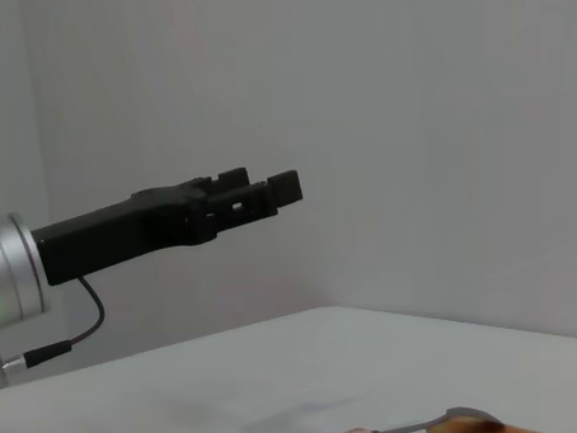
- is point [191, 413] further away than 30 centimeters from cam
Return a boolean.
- true
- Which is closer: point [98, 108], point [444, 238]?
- point [444, 238]
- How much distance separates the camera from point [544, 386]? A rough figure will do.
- roughly 54 centimeters
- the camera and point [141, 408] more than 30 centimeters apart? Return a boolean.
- true
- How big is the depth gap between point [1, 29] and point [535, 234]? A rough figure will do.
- roughly 86 centimeters
